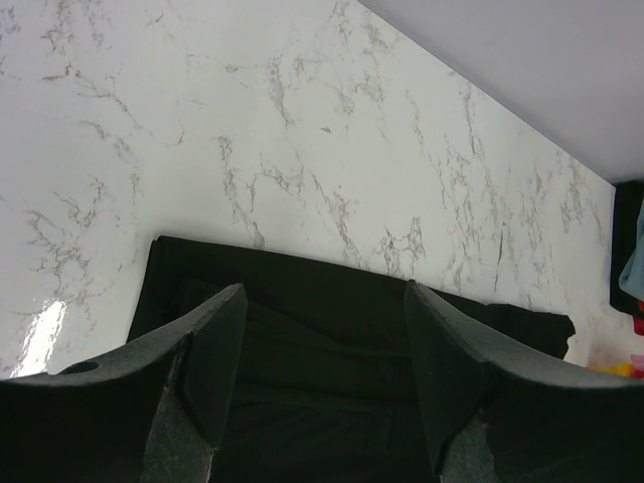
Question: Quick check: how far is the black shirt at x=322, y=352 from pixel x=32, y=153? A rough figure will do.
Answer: 12 inches.

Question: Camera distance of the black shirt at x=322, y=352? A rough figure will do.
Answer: 15 inches.

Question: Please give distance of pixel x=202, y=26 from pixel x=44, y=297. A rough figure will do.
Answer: 11 inches.

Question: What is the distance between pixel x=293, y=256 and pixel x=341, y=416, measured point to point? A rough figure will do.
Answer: 7 inches.

